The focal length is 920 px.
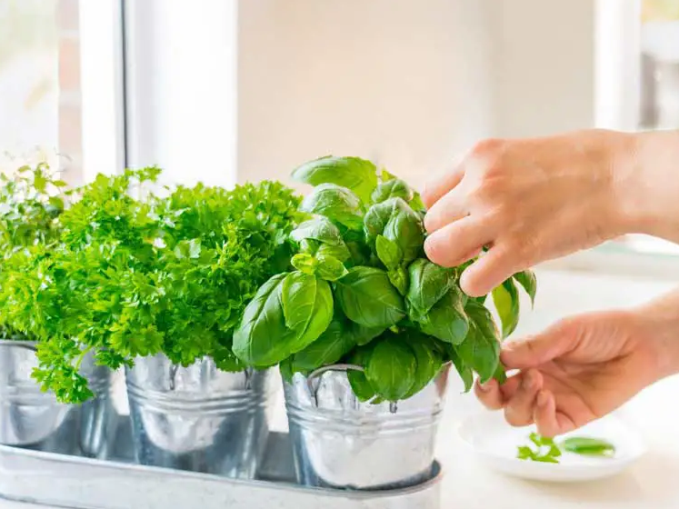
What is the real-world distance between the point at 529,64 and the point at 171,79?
644 millimetres

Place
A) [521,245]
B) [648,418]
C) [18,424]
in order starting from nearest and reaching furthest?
[521,245]
[18,424]
[648,418]

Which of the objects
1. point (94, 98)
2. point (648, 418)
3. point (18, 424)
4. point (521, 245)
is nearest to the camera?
point (521, 245)

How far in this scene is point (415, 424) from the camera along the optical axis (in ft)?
2.51

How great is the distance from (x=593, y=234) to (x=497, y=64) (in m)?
1.05

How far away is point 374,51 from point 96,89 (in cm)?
49

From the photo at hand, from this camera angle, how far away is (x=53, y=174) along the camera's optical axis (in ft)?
3.11

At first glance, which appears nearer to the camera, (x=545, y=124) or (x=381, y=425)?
(x=381, y=425)

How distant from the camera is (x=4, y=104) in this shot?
131 cm

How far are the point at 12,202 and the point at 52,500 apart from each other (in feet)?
0.96

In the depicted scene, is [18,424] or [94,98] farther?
[94,98]

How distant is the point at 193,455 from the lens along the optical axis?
2.69 ft

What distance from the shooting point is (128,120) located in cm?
156

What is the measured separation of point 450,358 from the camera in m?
0.74

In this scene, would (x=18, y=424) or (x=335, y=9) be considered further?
(x=335, y=9)

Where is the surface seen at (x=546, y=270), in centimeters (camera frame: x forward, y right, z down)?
(165, 37, 3)

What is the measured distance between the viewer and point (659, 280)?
1.56 metres

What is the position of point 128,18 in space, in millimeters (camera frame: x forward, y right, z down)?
(1547, -355, -397)

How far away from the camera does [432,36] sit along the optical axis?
168 cm

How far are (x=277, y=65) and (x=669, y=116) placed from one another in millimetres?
675

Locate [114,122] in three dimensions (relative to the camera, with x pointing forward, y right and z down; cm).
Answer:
(154, -38, -22)

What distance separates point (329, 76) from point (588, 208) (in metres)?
0.96

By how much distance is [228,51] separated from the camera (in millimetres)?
1485
